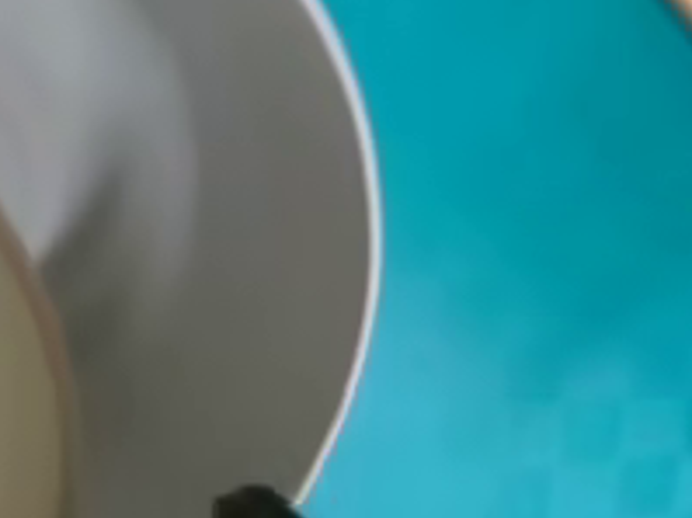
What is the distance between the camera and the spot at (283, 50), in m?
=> 0.140 metres.
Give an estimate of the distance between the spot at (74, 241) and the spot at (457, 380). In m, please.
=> 0.077 metres.
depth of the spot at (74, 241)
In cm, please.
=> 16.6 centimetres.
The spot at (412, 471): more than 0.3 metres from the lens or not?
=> No.
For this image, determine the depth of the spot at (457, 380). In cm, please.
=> 21.2 centimetres.
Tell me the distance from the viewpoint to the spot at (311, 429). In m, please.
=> 0.150 metres.
